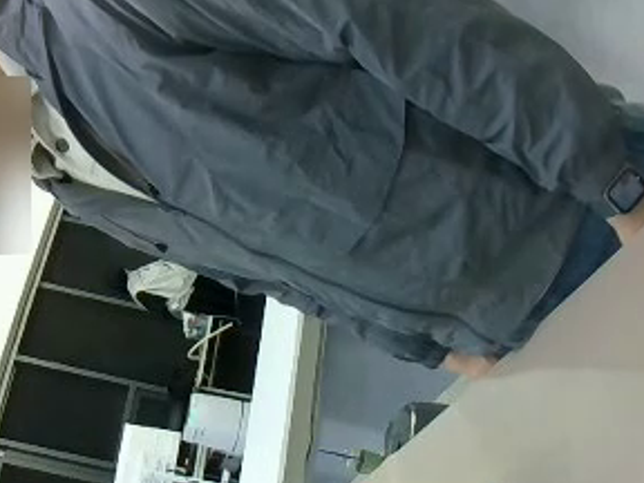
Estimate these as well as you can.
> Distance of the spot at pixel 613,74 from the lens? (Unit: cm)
Looks like 242.6 cm.
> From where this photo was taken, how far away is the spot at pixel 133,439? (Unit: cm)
About 520.0 cm.
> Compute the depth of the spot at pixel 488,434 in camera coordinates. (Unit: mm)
Its depth is about 895 mm.
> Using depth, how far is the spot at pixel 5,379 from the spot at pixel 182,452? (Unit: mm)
I'd say 1556 mm.
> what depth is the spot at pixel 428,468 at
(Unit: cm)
Depth: 104.0 cm.
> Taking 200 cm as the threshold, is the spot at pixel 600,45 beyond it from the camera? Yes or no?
yes
